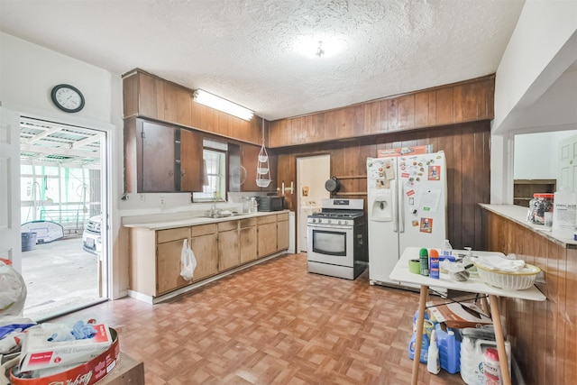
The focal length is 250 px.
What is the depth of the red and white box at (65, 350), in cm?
71.3
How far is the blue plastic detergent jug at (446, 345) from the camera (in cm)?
176.0
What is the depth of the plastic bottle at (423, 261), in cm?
154.3
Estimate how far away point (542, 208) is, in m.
1.45
